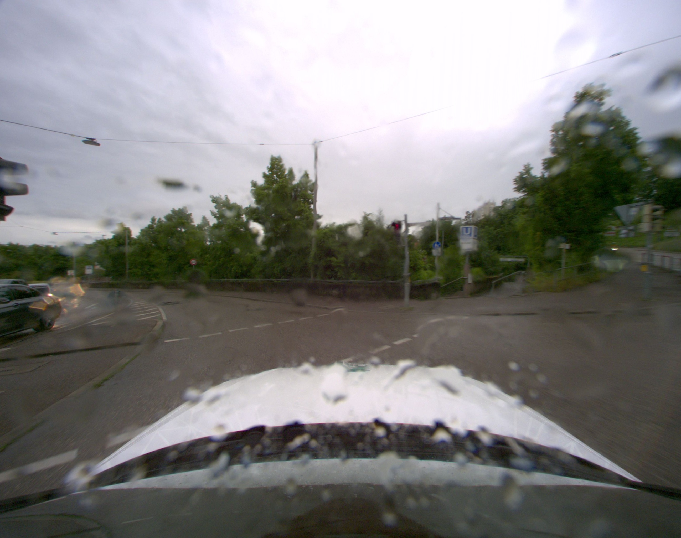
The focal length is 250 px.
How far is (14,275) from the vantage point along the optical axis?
198 feet

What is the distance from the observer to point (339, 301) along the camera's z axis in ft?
39.8

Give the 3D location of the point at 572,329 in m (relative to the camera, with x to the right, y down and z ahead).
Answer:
(4.98, 1.34, 5.59)

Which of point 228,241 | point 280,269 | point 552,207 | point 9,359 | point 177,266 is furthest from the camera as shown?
point 177,266

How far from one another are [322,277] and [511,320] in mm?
10354

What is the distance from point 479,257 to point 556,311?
128 ft

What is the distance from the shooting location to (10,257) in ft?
205

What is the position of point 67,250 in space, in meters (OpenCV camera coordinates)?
(-79.88, -4.82, 73.35)

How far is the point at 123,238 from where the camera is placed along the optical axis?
39.7 meters

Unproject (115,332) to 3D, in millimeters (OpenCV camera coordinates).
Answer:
(-6186, 1729, 6873)

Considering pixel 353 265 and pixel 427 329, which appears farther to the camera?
pixel 353 265

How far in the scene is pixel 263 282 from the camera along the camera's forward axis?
18.8 metres

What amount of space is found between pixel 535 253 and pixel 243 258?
22.4m

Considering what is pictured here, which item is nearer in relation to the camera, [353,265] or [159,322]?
[159,322]

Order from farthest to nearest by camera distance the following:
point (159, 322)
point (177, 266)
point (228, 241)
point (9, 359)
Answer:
point (177, 266), point (228, 241), point (159, 322), point (9, 359)

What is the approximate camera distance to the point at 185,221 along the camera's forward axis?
1248 inches

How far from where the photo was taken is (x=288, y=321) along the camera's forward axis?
26.0 ft

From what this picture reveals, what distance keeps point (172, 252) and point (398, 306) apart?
3010 centimetres

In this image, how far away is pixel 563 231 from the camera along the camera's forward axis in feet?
47.8

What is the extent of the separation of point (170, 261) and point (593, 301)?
36.4 m

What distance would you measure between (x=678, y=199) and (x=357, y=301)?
400ft

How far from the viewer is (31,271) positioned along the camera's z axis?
64474 mm
